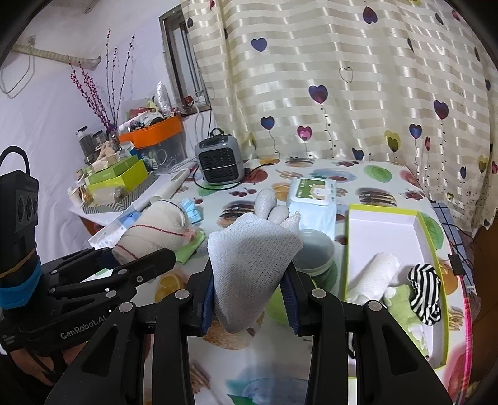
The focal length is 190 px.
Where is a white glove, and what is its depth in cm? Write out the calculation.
Location: (251, 253)
Edge pixels: (209, 235), (280, 279)
Apparent size = √((280 − 209)² + (279 − 235)²) = 84 px
Real size ≈ 4.8 cm
Depth = focal length × real size ÷ apparent size = 190 × 4.8 ÷ 84 = 10.9 cm
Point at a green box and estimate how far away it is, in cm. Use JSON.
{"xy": [123, 165], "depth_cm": 59.1}
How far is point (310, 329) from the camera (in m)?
0.064
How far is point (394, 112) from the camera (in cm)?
40.1
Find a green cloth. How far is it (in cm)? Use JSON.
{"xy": [398, 302], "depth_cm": 14.6}
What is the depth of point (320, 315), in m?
0.066
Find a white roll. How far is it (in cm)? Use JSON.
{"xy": [376, 277], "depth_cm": 18.1}
